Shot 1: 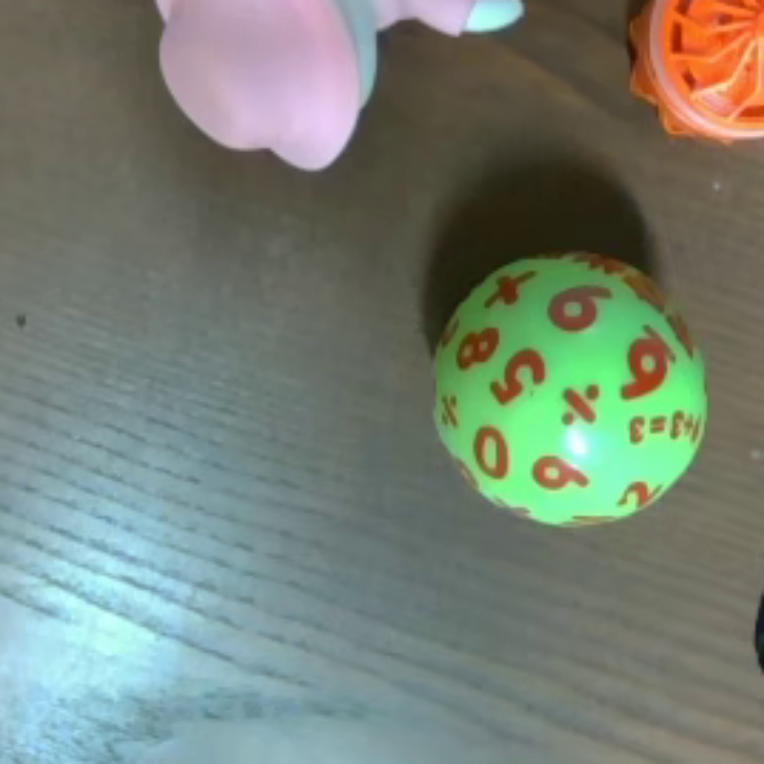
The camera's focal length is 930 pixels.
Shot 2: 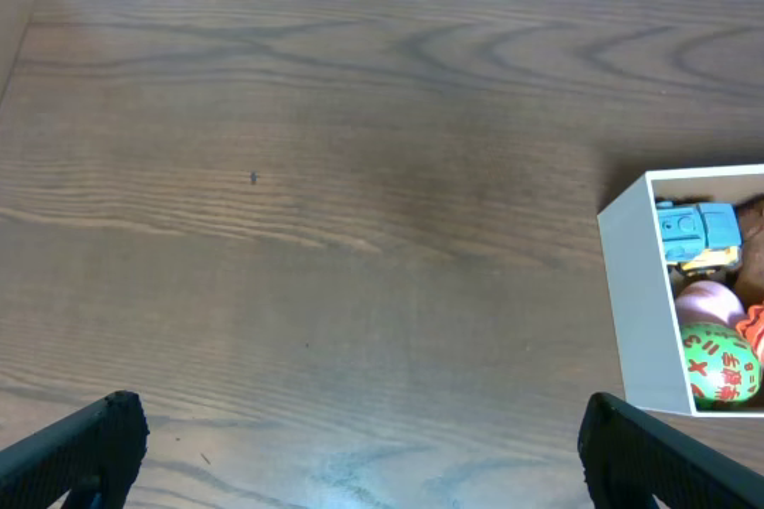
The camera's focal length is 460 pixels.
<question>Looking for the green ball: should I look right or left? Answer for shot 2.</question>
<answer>right</answer>
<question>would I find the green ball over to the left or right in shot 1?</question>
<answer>right</answer>
